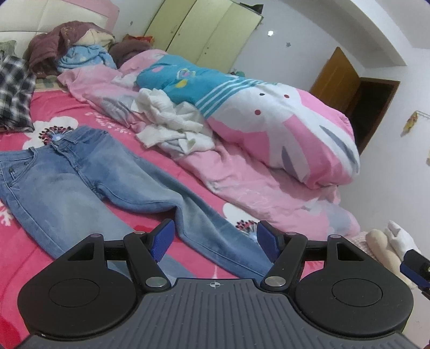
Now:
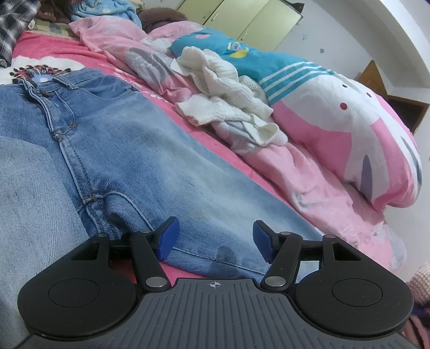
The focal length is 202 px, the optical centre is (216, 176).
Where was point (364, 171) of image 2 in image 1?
[284, 158]
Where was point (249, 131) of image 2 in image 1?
[180, 145]
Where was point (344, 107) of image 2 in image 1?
[258, 113]
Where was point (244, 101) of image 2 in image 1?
[177, 125]
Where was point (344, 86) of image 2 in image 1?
[261, 94]
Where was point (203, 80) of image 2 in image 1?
[152, 114]
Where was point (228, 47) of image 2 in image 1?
[177, 76]
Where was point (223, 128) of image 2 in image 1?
[164, 146]
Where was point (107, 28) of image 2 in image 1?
[86, 78]
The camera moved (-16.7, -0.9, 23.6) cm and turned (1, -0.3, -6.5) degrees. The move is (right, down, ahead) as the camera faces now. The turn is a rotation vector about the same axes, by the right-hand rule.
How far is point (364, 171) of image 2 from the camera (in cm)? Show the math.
Same point in image 1: (284, 158)
Lens distortion: too large to triangulate
Depth by eye ≈ 46.0 cm
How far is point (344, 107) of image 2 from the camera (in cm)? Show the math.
Same point in image 1: (258, 113)
Lens distortion: too large to triangulate
Depth by eye ≈ 43.2 cm
